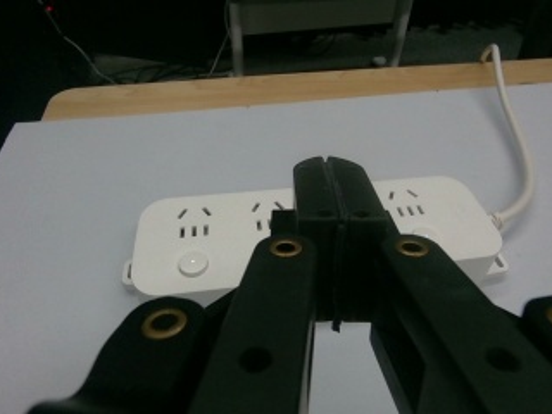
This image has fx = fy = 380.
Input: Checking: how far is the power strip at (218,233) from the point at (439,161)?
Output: Around 20.6 centimetres.
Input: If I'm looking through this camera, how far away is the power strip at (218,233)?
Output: I'd say 20.7 centimetres.
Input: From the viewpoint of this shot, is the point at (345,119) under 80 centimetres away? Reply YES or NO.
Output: YES.
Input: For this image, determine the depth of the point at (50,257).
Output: 23.8 centimetres.
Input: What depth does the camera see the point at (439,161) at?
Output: 31.1 centimetres or so.
